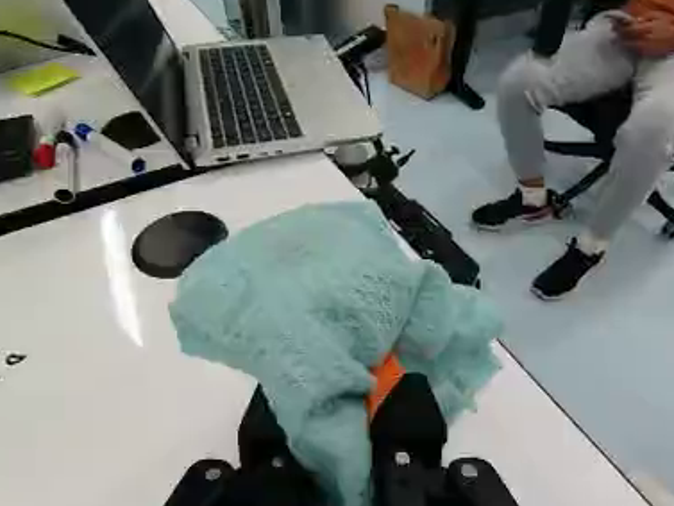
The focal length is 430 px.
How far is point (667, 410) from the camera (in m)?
1.106
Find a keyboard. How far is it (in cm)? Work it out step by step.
Location: (251, 111)
Opposite edges: (209, 100), (283, 89)
Apparent size = √((283 − 209)² + (100 − 89)²) = 75 px
Physical size ≈ 9.6 cm
Depth = focal length × physical size / apparent size = 430 × 9.6 / 75 = 55.0 cm
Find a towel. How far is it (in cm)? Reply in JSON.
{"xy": [310, 295], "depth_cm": 11.6}
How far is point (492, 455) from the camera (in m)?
0.276
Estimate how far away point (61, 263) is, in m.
0.387
